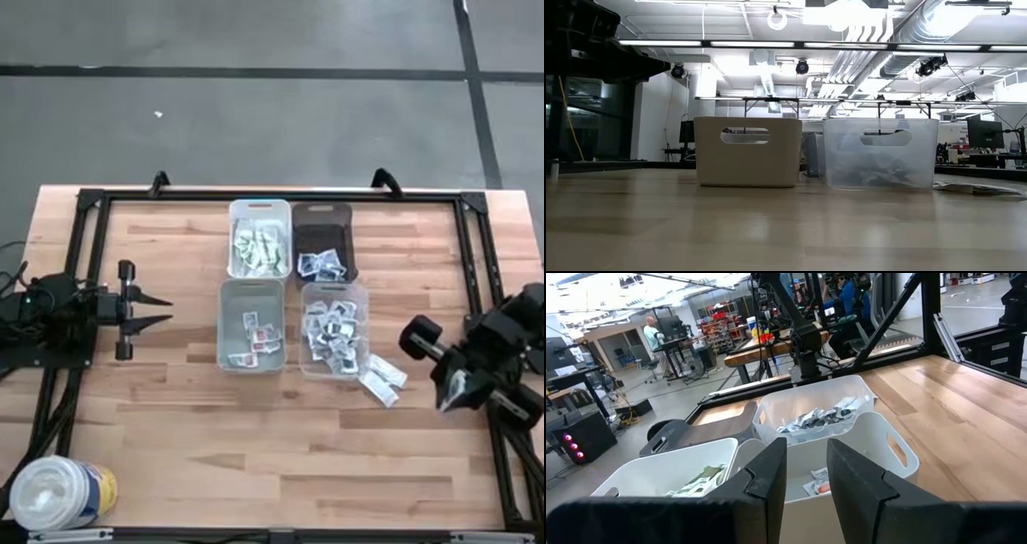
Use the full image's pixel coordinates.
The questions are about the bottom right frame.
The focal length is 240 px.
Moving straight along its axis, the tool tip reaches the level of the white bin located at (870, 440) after 23 centimeters.
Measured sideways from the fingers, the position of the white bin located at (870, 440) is 11 centimeters right.
